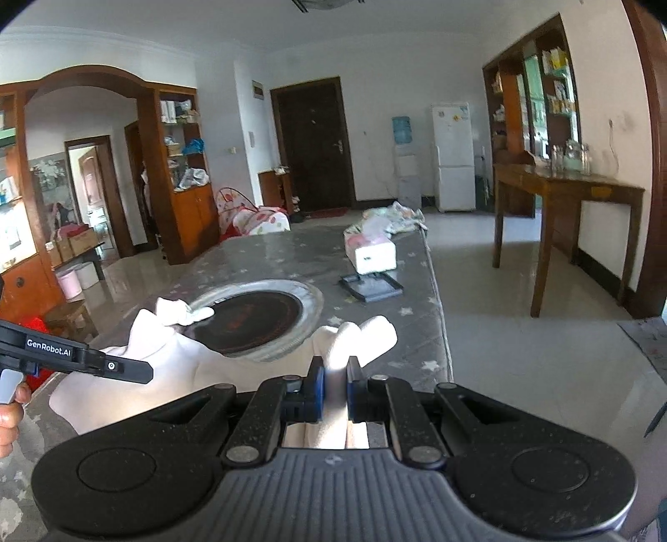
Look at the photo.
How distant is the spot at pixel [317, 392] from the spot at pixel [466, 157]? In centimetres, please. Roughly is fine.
about 411 cm
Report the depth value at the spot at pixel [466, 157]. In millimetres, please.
about 3431 mm
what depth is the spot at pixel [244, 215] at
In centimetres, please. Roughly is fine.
about 343 cm
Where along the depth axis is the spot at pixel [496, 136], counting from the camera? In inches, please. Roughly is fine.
about 136 in
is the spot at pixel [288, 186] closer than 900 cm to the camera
yes
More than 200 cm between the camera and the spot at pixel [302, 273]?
no
